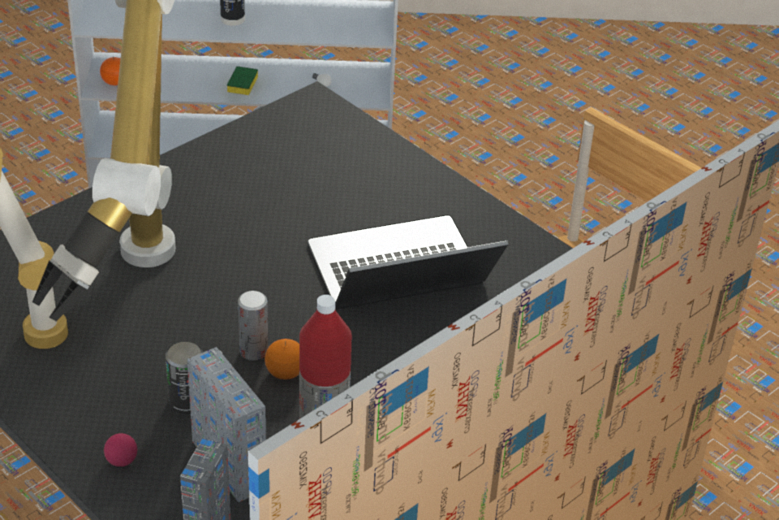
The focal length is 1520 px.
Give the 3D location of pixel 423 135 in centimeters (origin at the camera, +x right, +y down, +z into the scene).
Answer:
(11.1, -41.1, 499.7)

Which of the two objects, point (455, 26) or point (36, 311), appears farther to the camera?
point (455, 26)

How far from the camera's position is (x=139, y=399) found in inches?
108.19

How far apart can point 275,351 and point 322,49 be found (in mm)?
2760

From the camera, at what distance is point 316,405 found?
2605 millimetres

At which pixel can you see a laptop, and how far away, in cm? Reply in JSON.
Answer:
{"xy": [403, 271], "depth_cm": 284.6}

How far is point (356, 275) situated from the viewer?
9.191ft

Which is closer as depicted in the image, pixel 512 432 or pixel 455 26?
pixel 512 432

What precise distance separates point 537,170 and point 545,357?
254.3cm

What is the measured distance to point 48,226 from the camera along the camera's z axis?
3114mm

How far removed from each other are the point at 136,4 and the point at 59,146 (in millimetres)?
2241

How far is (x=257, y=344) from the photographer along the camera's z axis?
2.807 metres

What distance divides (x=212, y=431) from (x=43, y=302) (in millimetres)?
455

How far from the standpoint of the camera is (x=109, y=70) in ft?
13.271

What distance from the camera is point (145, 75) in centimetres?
263.7

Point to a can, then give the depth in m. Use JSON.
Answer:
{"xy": [253, 325], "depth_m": 2.773}

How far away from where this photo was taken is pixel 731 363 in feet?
13.850

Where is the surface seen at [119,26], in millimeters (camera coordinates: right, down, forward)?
(-705, -610, 3959)

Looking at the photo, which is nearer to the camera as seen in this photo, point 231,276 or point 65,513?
point 231,276
